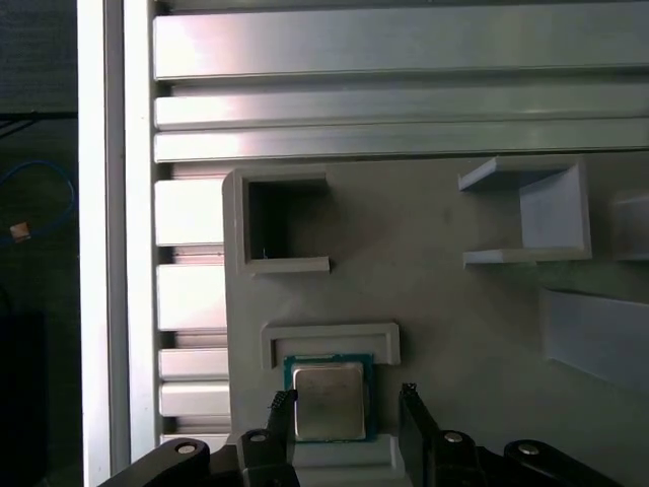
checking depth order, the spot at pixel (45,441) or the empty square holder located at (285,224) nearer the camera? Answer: the empty square holder located at (285,224)
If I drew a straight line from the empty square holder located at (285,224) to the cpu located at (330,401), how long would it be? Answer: 3.1 inches
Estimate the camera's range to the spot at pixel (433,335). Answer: 7.1 inches
